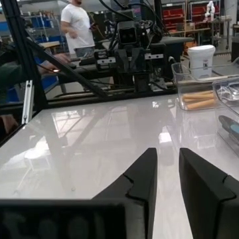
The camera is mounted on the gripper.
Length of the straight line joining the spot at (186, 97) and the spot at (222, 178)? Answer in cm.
About 61.5 cm
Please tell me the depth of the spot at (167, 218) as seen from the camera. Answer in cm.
About 26.4 cm
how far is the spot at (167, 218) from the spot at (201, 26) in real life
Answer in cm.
About 482.8 cm
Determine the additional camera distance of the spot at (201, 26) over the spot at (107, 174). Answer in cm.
About 393.7 cm
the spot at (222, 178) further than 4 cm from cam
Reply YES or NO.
YES
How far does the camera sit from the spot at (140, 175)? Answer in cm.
About 7.4 cm
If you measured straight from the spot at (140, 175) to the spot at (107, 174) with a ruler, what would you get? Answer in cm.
About 30.7 cm
